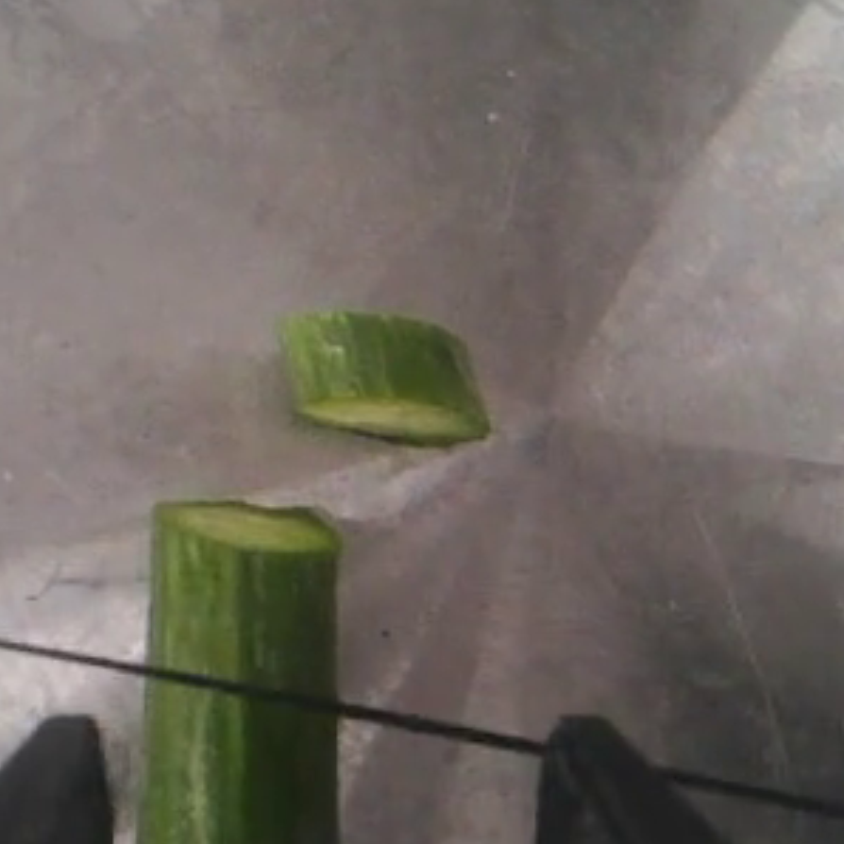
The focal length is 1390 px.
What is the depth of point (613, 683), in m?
0.20
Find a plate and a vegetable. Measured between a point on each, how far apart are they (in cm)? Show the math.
Plate: pixel (788, 157), depth ≈ 21.5 cm
Vegetable: pixel (375, 375), depth ≈ 18.0 cm
Difference across the image ≈ 7.4 cm
Depth difference = 21.5 - 18.0 = 3.5 cm
Distance = √(difference across the image² + depth difference²) = √(7.4² + 3.5²) = 8.2 cm
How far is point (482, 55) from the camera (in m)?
0.21
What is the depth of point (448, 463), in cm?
20.1
